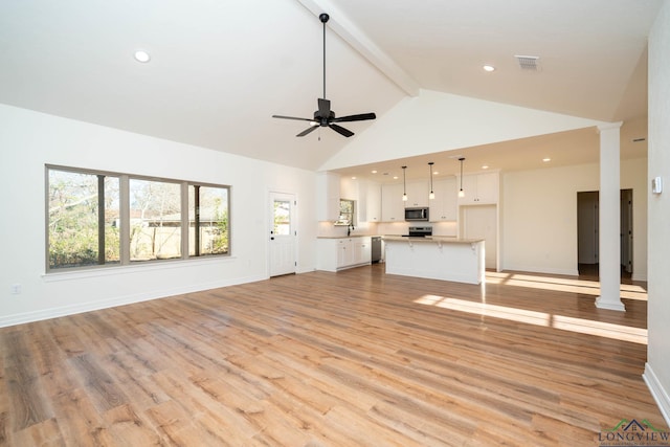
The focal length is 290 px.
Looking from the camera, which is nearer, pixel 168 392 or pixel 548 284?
pixel 168 392

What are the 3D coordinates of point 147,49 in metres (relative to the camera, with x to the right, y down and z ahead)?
(-2.20, -2.03, 3.43)

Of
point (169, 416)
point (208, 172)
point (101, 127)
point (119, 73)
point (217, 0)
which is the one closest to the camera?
point (169, 416)

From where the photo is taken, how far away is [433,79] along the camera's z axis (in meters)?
4.66

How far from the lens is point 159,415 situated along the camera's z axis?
195 cm

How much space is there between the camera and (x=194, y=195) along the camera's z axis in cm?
569

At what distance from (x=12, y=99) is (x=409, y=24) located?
194 inches

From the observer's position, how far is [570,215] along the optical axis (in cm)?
712

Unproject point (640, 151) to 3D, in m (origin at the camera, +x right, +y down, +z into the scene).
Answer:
(5.91, -1.40, 5.68)

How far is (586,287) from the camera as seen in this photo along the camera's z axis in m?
5.60

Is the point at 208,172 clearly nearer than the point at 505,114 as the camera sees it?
No

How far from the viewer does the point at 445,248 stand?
6.38 meters

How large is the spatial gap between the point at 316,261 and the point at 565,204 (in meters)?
6.40

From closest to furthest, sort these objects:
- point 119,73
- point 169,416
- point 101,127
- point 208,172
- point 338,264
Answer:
1. point 169,416
2. point 119,73
3. point 101,127
4. point 208,172
5. point 338,264

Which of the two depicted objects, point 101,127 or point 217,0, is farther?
point 101,127

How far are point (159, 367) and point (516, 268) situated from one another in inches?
323

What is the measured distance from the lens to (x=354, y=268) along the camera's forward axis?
848 cm

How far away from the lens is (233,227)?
6.17 meters

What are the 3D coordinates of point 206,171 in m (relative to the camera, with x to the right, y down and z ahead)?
(-2.52, -1.03, 5.76)

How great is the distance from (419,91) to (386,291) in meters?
3.84

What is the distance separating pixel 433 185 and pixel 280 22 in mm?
6469

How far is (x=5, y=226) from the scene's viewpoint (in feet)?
12.2

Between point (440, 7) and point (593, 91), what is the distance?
2.19m
